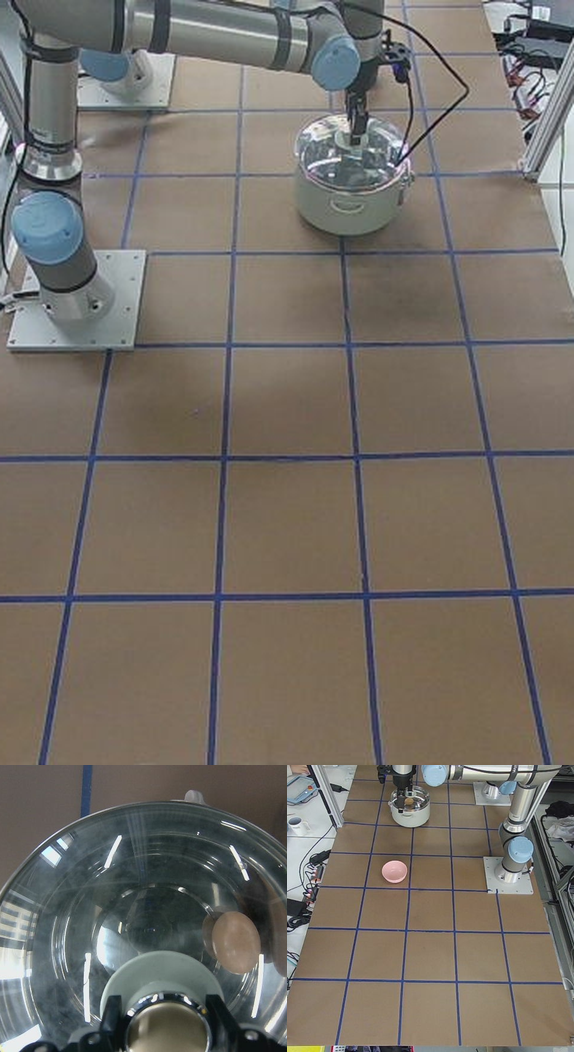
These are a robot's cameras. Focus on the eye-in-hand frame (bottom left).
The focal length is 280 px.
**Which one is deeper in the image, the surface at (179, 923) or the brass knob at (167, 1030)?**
The surface at (179, 923) is deeper.

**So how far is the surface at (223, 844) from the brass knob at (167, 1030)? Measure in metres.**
It's about 0.136 metres.

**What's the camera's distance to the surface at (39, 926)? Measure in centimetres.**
Approximately 20.5 centimetres.

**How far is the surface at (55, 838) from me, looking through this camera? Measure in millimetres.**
Somewhere near 180 millimetres.

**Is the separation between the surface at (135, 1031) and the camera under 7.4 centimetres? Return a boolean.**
false

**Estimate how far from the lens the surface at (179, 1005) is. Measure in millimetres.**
Approximately 130 millimetres.

